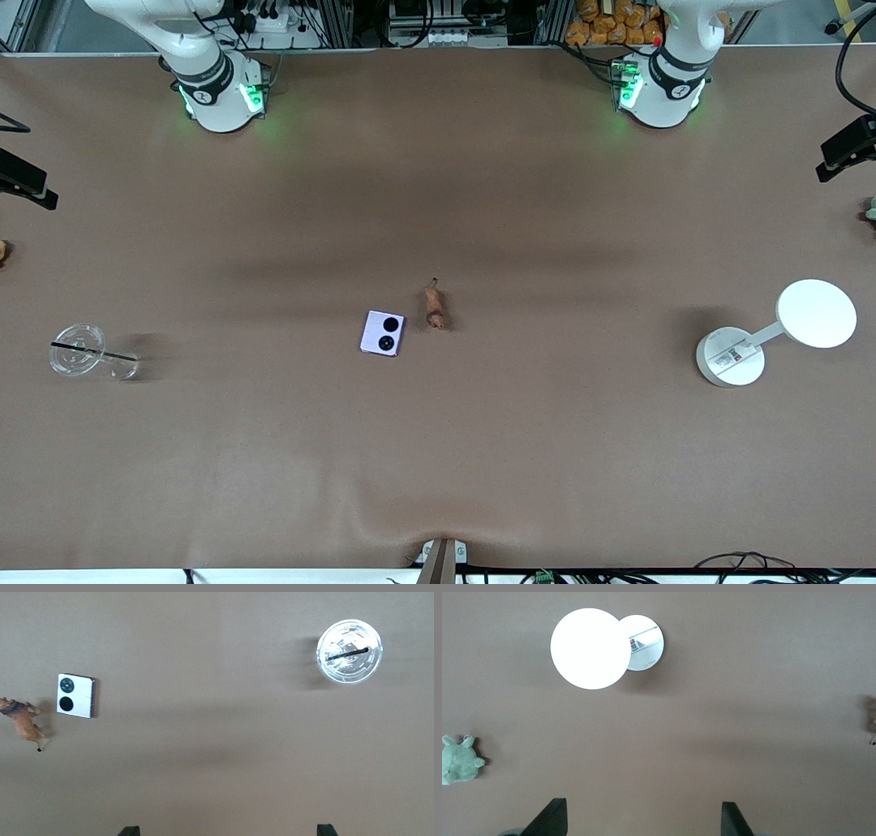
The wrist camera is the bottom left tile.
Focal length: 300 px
How much is the width of the phone at (76, 696)? Answer: approximately 82 millimetres
Find the distance between the lion statue at (23, 721) and the phone at (76, 696). Answer: approximately 114 millimetres
